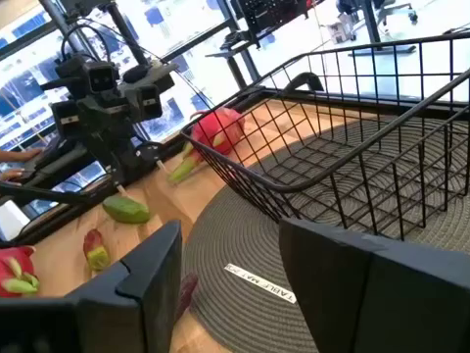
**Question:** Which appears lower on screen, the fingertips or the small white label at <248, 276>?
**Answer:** In the frame, the small white label at <248, 276> appears lower than the fingertips.

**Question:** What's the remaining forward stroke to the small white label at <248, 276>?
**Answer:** The small white label at <248, 276>: 18.3 centimetres.

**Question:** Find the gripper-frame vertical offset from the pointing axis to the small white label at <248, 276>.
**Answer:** It's 16.0 centimetres down.

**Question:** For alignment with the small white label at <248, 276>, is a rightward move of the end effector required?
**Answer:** Yes.

